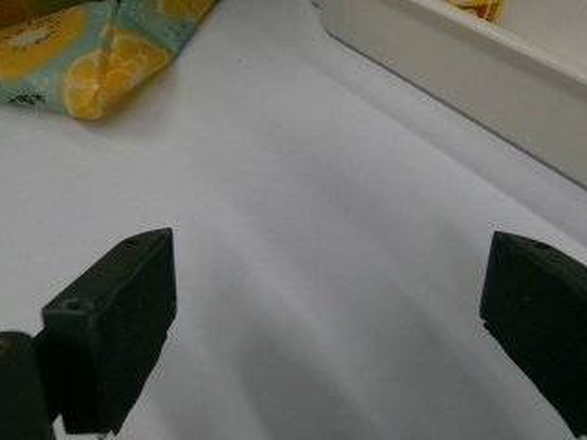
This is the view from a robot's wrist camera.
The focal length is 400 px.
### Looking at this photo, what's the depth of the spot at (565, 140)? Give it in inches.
5.1 in.

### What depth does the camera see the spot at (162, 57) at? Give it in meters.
0.173 m.

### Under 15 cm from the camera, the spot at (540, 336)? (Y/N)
Y.

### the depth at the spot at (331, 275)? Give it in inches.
5.1 in.

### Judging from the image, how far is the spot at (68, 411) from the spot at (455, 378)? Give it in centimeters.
9.6 cm.

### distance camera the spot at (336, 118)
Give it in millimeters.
160 mm.

